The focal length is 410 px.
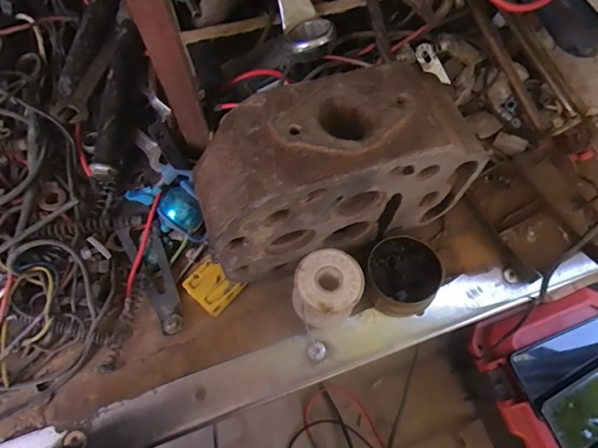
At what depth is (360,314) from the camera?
14.29 inches

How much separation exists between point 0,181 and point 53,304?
124mm

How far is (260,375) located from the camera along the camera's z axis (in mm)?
347

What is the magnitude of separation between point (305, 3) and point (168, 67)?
0.426 feet

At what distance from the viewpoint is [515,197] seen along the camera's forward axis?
15.63 inches

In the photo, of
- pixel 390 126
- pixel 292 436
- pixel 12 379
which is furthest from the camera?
pixel 292 436

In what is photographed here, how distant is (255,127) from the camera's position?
251mm

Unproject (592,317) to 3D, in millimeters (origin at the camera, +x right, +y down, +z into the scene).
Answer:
(373, 118, 508)

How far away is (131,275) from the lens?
361 millimetres

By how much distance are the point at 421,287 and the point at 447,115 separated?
0.15 metres

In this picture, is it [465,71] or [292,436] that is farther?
[292,436]

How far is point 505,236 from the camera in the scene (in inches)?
15.28

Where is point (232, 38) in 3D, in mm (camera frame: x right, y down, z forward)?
(-57, -161, 355)

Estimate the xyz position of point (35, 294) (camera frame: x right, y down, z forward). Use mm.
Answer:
(-224, 60, 352)

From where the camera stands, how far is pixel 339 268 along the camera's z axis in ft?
1.08

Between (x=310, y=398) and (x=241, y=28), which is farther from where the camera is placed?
(x=310, y=398)

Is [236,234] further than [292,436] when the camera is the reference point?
No

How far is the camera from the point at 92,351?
344 millimetres

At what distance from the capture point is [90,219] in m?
0.36

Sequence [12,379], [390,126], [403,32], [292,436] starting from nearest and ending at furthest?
[390,126] → [12,379] → [403,32] → [292,436]

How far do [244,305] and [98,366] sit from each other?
0.13 meters

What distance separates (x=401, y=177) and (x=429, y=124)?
37mm

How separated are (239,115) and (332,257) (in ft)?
0.45
